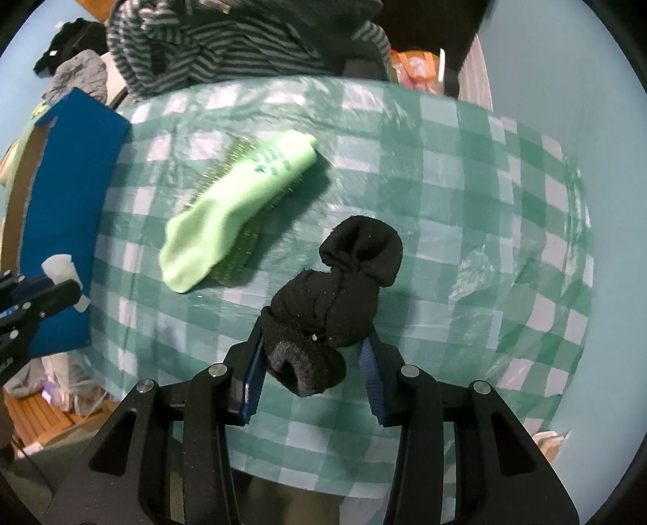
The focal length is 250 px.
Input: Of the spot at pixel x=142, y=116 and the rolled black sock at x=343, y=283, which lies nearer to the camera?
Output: The rolled black sock at x=343, y=283.
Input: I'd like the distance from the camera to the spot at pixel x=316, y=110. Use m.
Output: 0.187m from the camera.
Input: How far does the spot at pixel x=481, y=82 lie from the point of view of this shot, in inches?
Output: 18.6in.
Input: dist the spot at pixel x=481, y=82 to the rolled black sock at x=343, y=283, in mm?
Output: Roughly 824mm in a straight line.
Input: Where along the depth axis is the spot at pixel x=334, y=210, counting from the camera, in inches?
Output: Close to 7.1in.
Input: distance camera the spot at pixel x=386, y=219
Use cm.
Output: Its depth is about 17.3cm.
